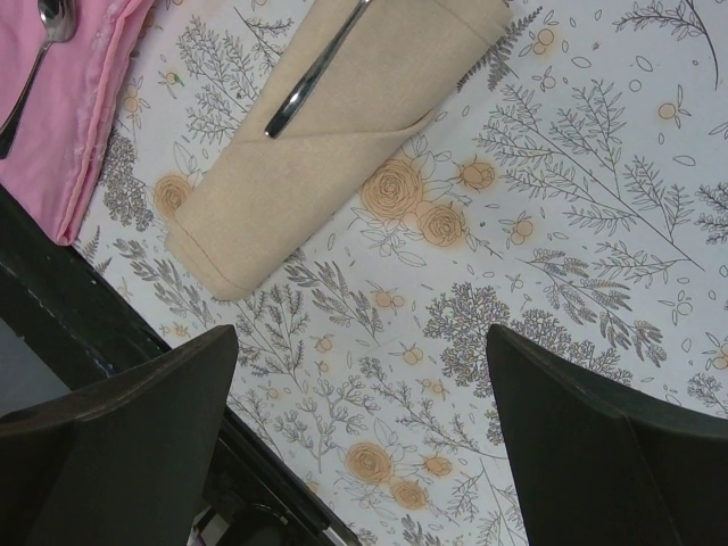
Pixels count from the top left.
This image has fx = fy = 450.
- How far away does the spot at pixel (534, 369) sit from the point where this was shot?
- The camera sees the spot at pixel (534, 369) at a depth of 0.107m.
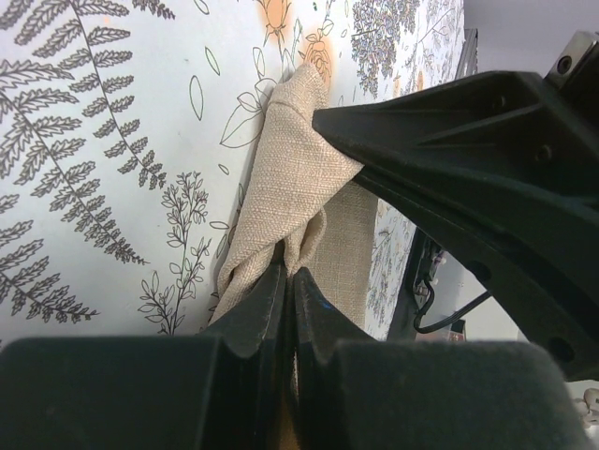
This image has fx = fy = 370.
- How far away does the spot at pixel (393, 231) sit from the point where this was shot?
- The camera sees the spot at pixel (393, 231) at a depth of 0.305m.
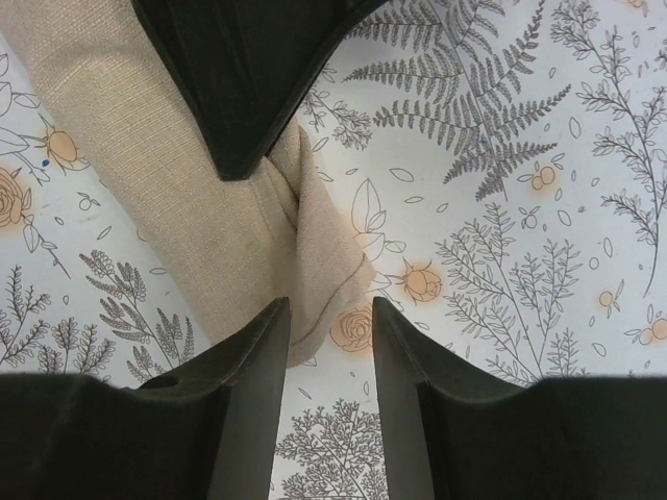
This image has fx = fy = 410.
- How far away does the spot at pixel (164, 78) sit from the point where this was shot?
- The camera sees the spot at pixel (164, 78) at a depth of 0.147m.
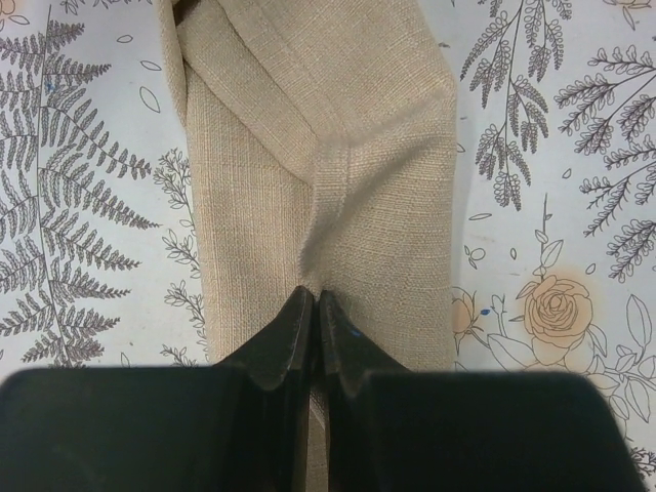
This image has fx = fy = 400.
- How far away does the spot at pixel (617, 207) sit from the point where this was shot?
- The camera sees the spot at pixel (617, 207) at a depth of 0.150m.
